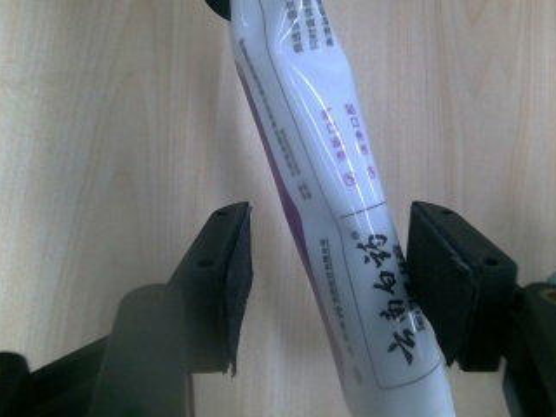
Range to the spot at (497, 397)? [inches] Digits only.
7.0
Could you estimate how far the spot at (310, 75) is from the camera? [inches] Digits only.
3.7
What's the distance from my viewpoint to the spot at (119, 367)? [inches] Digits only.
2.1
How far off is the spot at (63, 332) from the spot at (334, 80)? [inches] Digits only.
5.5
